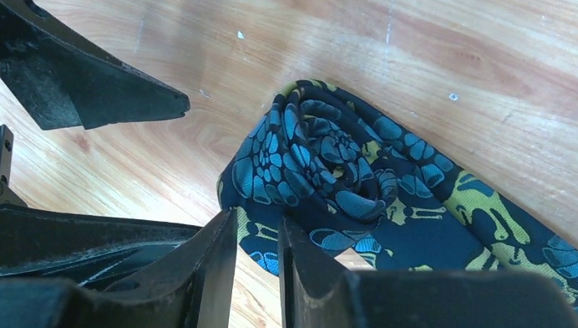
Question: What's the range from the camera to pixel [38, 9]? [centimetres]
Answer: around 14.3 centimetres

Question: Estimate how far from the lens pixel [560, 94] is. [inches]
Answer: around 5.3 inches

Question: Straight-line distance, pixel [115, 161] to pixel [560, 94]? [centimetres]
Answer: around 25.3 centimetres

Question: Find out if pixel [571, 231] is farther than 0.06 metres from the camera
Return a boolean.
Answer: true

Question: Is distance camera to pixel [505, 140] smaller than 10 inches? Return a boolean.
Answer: true

